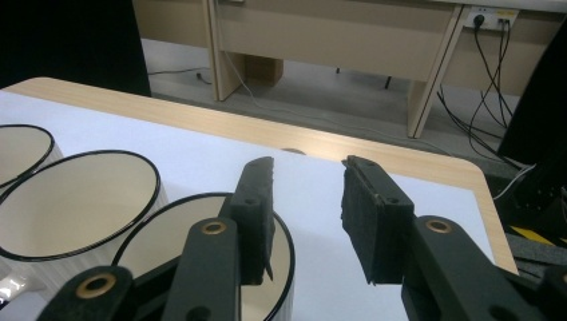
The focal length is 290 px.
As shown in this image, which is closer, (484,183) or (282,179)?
(282,179)

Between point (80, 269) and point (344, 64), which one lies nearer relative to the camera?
point (80, 269)

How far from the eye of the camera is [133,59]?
1.403 m

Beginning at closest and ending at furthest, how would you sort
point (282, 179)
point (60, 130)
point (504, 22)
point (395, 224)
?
point (395, 224) → point (282, 179) → point (60, 130) → point (504, 22)

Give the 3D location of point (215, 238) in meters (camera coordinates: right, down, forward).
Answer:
(-0.015, 0.017, 0.064)

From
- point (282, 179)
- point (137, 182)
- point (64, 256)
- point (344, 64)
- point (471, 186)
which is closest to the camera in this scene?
point (64, 256)

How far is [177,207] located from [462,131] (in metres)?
1.905

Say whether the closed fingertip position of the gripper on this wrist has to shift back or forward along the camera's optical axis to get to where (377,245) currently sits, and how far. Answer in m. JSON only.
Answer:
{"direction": "back", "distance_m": 0.037}

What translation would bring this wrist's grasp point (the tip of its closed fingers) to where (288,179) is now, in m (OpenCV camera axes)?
(-0.004, 0.015, 0.214)

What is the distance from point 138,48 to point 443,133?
168.6cm

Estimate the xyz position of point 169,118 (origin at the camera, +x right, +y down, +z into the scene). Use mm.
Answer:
(-181, -68, 460)

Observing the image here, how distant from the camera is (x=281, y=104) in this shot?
1.875 meters

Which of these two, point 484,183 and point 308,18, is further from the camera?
point 308,18

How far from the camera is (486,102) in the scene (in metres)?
1.993

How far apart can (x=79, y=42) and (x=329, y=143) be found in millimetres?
1553

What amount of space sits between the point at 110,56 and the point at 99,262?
5.226 feet

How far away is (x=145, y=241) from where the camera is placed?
0.154 meters

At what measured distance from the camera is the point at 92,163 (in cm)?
19.8

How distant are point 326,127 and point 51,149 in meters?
1.550

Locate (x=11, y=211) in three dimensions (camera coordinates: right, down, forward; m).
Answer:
(-0.157, 0.029, 0.166)

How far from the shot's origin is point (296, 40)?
1.504m

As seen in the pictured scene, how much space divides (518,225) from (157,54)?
271.5cm

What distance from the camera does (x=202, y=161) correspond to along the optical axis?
13.65 inches

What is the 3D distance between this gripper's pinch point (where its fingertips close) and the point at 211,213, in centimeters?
8.5

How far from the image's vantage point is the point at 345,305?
21.9 centimetres

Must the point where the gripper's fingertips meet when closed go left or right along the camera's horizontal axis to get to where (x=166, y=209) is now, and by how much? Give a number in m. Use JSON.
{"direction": "left", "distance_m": 0.074}

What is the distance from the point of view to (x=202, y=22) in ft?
5.232
